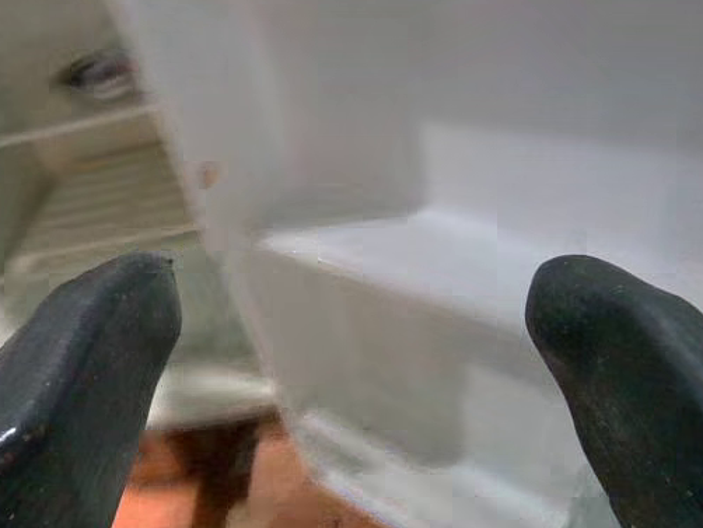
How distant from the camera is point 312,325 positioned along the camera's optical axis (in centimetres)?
48.5

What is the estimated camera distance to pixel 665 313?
75 millimetres

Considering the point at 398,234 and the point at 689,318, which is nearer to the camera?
the point at 689,318

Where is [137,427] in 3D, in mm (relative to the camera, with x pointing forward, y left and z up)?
(86, 33, -25)

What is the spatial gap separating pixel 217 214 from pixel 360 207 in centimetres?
10.2

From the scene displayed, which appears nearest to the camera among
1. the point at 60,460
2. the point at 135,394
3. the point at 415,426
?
the point at 60,460

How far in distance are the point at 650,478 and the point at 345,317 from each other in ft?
1.296

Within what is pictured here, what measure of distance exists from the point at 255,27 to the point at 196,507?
0.746 meters

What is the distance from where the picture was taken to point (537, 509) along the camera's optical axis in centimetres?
52.0

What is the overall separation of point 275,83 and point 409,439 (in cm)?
34.0

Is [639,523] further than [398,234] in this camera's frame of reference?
No

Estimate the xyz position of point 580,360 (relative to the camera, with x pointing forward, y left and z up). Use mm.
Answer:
(91, -36, -15)

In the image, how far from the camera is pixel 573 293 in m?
0.091

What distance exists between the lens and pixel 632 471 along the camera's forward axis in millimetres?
79

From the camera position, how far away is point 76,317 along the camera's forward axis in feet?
0.226

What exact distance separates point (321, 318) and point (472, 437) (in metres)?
0.171

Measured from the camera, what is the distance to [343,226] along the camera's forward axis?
0.391 m

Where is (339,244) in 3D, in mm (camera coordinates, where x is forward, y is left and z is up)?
(403, 9, 13)

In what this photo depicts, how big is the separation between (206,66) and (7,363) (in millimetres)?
319

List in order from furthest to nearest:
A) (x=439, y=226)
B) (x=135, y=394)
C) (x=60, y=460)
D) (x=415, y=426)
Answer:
(x=415, y=426), (x=439, y=226), (x=135, y=394), (x=60, y=460)

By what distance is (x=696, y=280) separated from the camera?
0.316m

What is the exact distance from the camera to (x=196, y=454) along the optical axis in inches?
35.44

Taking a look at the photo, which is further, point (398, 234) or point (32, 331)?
point (398, 234)
